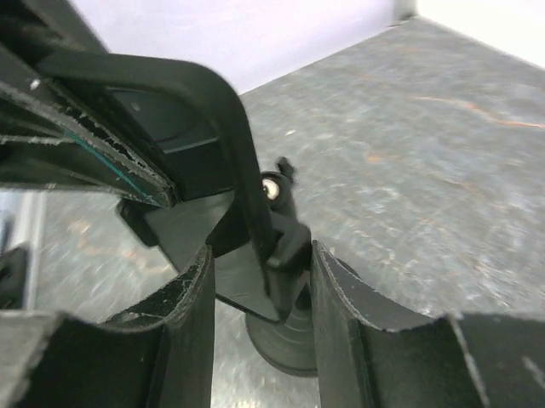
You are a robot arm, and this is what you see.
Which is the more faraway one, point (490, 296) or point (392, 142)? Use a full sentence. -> Between point (490, 296) and point (392, 142), the greater distance from the camera belongs to point (392, 142).
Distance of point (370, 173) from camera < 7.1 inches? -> No
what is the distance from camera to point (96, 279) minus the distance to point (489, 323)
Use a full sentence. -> From the viewpoint, point (96, 279) is farther than point (489, 323) by approximately 14.0 inches.
